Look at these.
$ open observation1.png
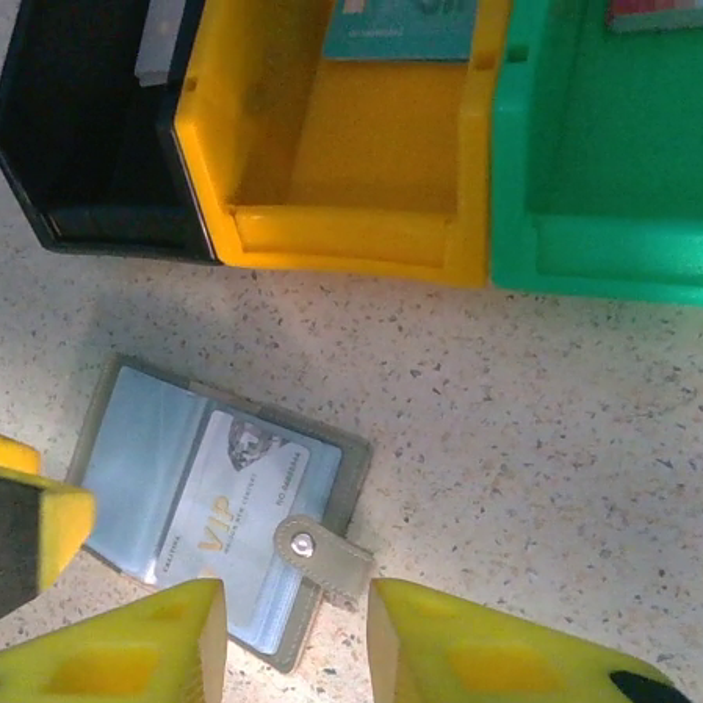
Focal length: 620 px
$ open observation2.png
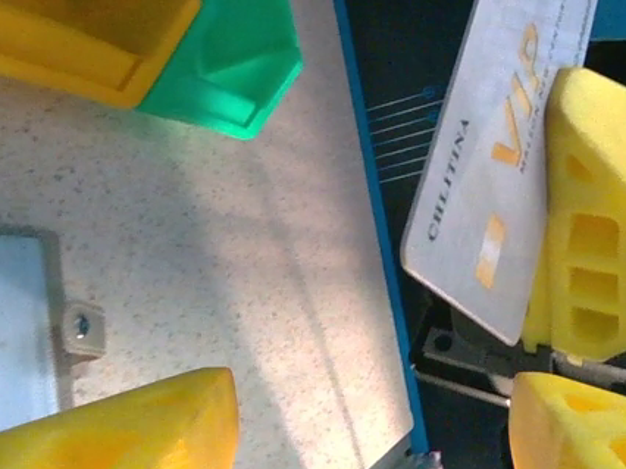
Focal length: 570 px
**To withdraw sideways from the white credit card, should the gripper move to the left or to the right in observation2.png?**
left

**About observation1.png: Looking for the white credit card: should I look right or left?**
left

